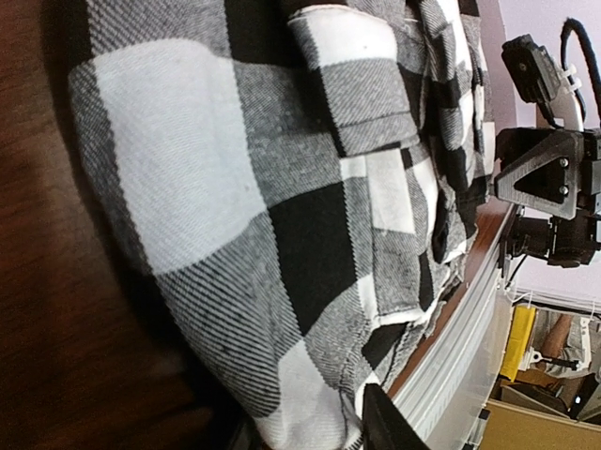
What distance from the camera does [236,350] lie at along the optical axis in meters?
0.063

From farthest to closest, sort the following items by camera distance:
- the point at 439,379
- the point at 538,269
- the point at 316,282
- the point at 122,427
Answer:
the point at 538,269 → the point at 439,379 → the point at 316,282 → the point at 122,427

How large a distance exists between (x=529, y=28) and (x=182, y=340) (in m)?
0.725

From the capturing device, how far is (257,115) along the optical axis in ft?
0.230

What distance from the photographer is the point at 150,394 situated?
68 mm

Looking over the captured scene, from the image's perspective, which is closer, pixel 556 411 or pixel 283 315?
pixel 283 315

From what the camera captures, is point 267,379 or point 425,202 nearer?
point 267,379

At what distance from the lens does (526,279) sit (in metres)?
0.629

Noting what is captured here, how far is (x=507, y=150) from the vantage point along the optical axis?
225 millimetres

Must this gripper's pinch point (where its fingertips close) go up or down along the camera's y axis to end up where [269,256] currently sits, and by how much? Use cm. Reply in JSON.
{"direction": "up", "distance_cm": 4.8}

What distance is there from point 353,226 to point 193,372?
67 millimetres

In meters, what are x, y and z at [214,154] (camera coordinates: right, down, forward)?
(-0.018, -0.015, 0.056)

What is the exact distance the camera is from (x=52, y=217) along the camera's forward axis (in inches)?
1.93

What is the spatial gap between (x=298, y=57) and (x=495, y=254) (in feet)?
1.296

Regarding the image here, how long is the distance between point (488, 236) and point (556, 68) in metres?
0.205

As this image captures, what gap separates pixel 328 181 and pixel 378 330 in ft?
0.217

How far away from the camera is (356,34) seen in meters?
0.074

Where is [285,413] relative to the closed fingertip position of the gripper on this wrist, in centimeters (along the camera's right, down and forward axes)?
(-0.7, -0.6, -1.9)

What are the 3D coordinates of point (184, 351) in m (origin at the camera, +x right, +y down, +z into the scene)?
(-0.032, 0.030, 0.074)

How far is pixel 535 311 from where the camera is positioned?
2.366ft

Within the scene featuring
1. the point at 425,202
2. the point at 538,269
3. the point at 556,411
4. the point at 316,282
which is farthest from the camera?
the point at 556,411

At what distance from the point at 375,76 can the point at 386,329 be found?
96mm

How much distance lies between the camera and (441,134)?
0.419ft

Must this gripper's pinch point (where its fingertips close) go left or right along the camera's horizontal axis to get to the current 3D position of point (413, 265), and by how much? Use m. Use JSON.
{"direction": "right", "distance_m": 0.041}

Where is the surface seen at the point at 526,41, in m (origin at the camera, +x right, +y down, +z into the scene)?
(0.164, -0.145, 0.169)

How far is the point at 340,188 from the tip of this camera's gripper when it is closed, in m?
0.068

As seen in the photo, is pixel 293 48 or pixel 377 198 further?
pixel 377 198
